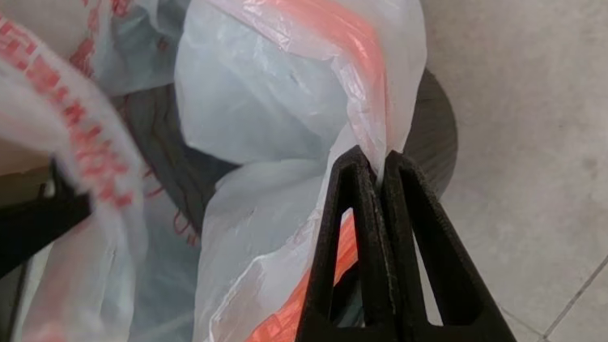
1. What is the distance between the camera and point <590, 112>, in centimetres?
44.5 centimetres
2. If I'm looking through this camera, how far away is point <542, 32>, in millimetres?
454 millimetres
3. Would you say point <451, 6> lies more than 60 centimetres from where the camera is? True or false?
false
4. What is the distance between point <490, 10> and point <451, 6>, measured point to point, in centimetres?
3.7 centimetres
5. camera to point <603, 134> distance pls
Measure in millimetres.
442 millimetres
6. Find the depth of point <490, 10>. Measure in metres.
0.473 metres
